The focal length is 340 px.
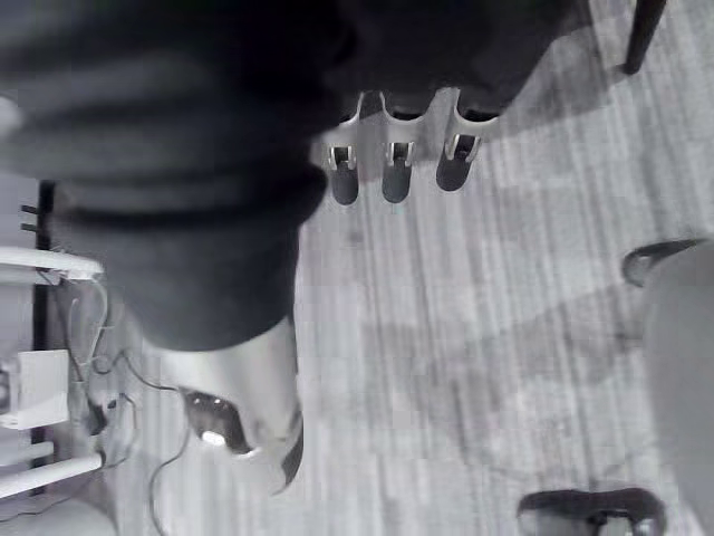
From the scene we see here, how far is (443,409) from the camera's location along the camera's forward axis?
630 millimetres

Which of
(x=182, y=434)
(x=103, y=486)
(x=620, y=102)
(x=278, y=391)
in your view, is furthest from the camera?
(x=103, y=486)

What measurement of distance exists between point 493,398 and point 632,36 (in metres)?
0.590

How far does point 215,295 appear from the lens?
57 mm

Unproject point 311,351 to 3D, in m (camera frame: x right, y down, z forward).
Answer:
(-0.086, 0.167, 0.805)

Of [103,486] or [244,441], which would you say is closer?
[244,441]

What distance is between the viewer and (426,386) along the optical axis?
2.138 feet

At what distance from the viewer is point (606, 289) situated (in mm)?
522

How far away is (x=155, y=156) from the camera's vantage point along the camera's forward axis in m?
0.041

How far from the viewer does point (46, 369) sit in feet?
4.060

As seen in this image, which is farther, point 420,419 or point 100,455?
point 100,455

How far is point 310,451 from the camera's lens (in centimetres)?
76.7

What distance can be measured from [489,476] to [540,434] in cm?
11.4

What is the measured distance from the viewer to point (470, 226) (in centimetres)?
64.2

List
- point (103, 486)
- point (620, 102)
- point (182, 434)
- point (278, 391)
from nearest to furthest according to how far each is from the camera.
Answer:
point (278, 391) → point (620, 102) → point (182, 434) → point (103, 486)

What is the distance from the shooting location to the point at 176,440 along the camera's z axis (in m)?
1.012

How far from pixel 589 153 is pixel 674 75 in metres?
0.165

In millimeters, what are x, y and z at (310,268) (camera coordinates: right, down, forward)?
(-93, -33, 843)

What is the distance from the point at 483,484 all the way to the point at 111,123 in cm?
70.2

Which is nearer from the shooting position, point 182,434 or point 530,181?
point 530,181

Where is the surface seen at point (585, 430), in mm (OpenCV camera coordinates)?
(366, 229, 514)

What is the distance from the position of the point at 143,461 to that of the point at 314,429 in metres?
0.716

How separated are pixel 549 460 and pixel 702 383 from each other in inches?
13.91
